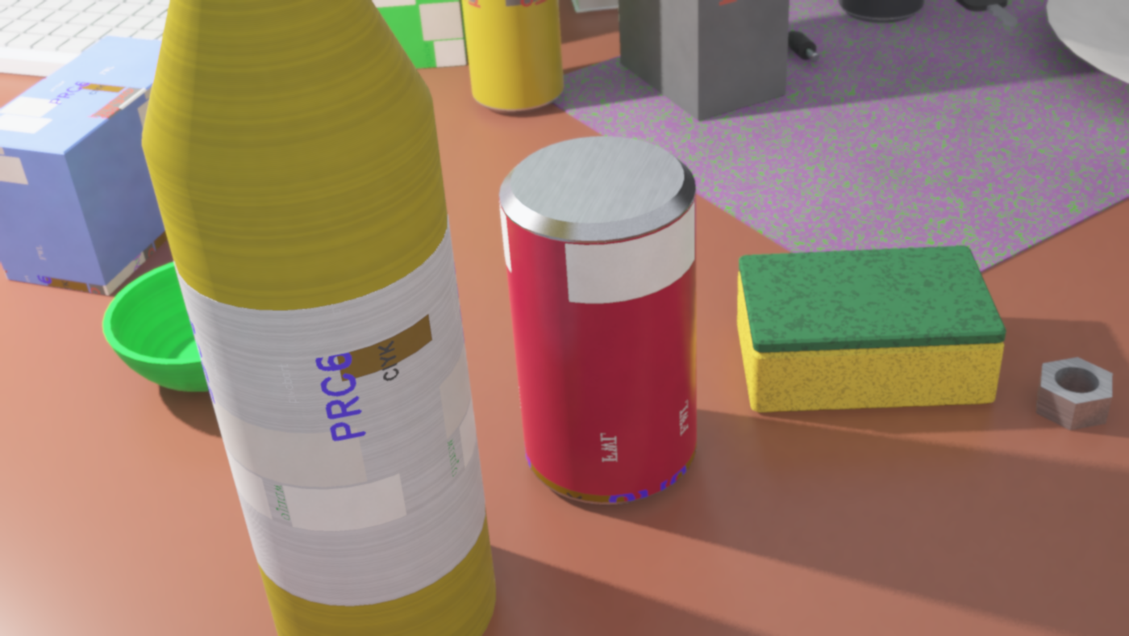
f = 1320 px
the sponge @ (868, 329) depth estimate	50.4 centimeters
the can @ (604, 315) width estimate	6.3 centimeters
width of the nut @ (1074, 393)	2.7 centimeters
